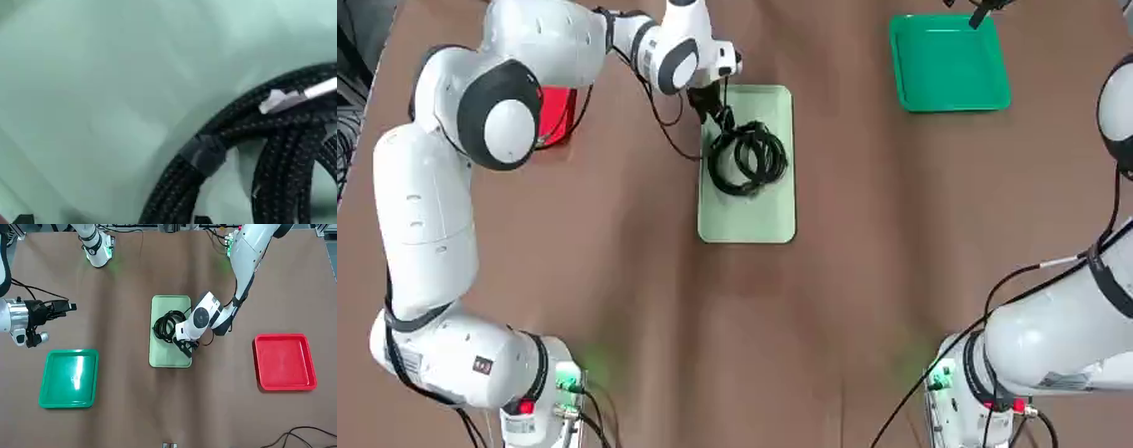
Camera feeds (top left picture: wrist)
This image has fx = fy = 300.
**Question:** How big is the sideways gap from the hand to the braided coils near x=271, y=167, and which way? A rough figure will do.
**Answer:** right 8cm

